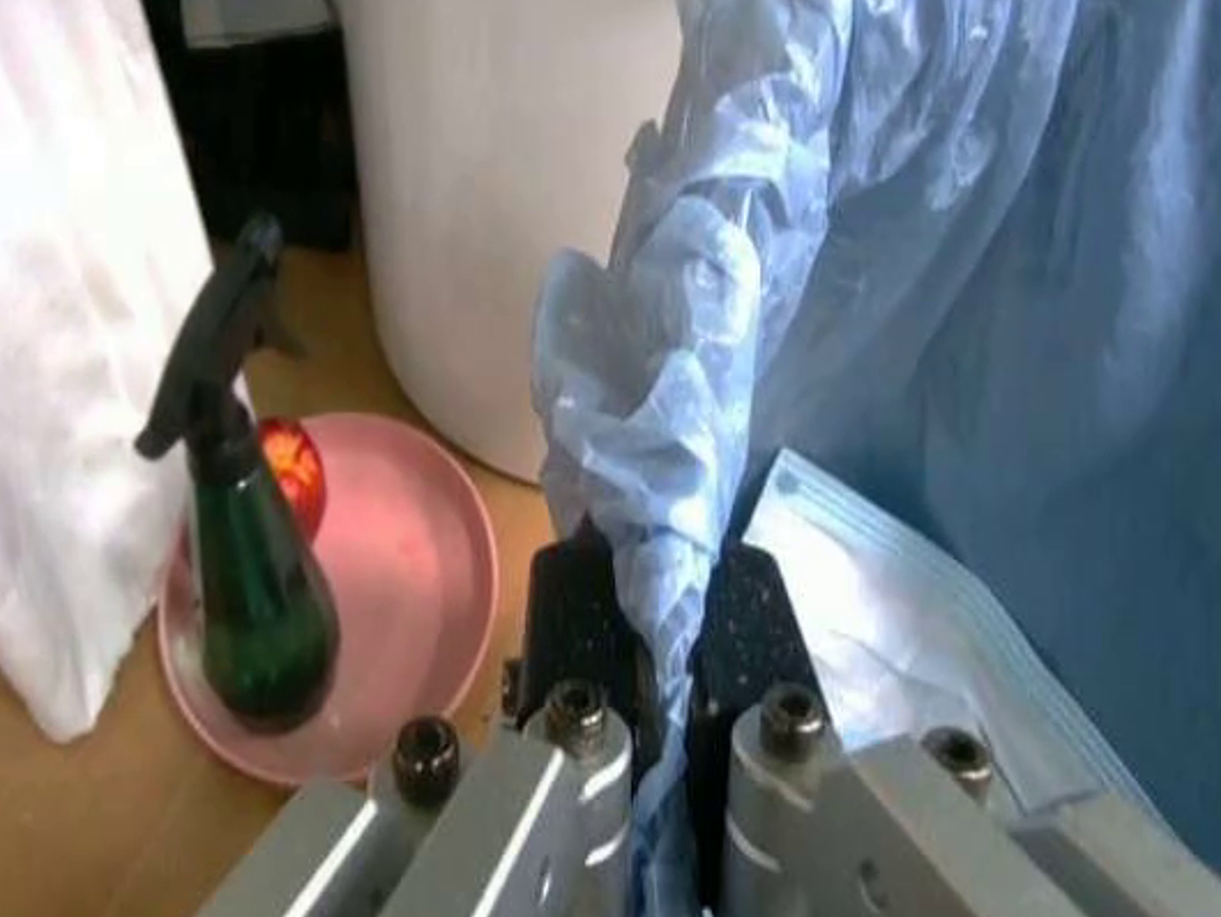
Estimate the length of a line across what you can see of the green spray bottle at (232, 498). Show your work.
Physical size: about 21.3 cm
Endpoints: (203, 287), (265, 730)
Size in the image = sqrt((265 - 203)^2 + (730 - 287)^2) = 447 px
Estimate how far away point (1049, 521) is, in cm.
22.5
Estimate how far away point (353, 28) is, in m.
0.448
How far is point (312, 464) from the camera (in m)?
0.473
